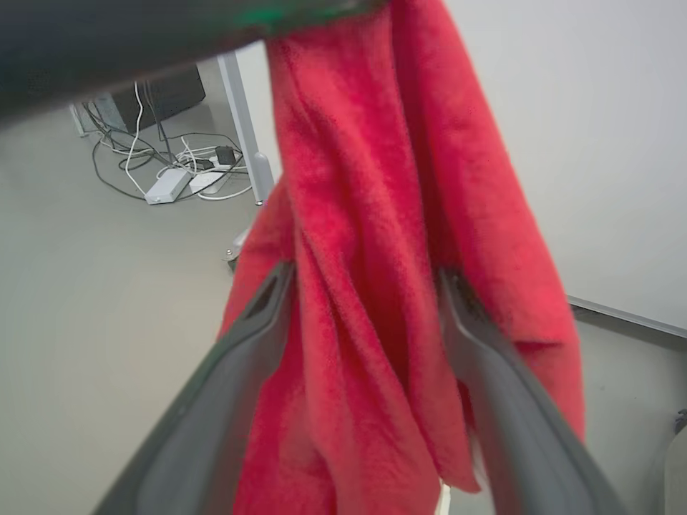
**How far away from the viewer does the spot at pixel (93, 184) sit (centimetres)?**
130.9 centimetres

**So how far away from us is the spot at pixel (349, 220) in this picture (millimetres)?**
92 millimetres

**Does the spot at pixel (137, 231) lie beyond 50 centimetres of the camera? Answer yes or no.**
Yes

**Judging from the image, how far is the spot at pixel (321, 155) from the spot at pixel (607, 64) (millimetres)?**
519 millimetres

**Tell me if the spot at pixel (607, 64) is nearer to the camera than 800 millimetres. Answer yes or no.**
Yes

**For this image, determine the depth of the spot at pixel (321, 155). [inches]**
3.4 inches

